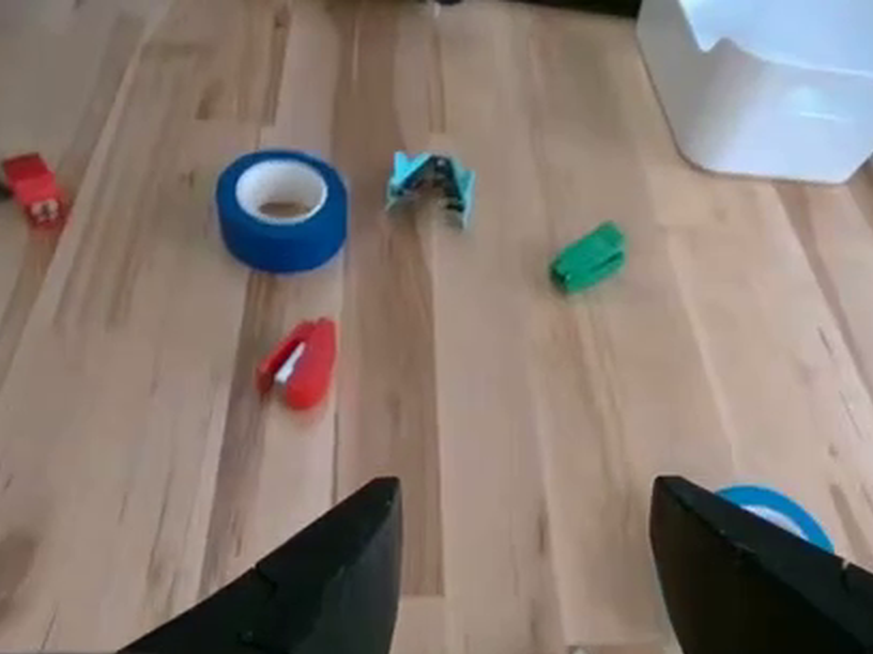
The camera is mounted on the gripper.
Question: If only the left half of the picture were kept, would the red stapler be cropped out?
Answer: no

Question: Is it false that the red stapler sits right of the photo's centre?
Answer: yes

